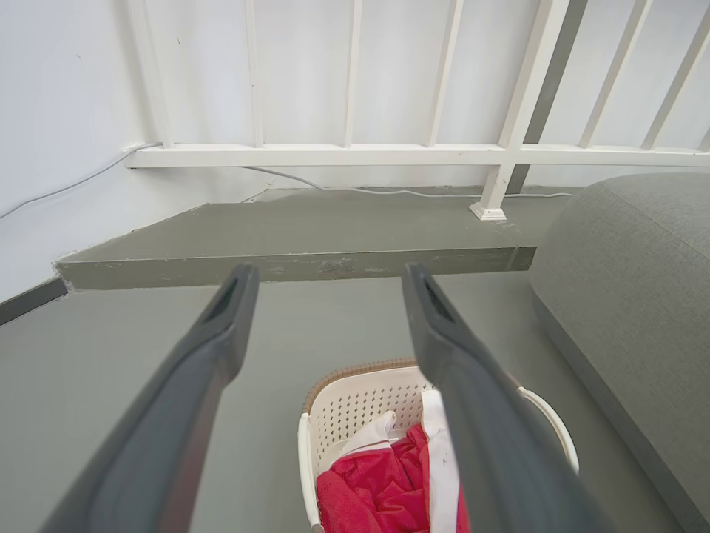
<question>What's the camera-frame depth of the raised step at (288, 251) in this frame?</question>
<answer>Roughly 31 in.</answer>
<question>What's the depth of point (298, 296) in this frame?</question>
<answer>Roughly 30 in.</answer>
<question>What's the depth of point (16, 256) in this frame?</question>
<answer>Roughly 24 in.</answer>
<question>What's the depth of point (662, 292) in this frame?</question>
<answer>Roughly 19 in.</answer>
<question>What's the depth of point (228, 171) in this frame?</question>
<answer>Roughly 36 in.</answer>
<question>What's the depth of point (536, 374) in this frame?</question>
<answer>Roughly 26 in.</answer>
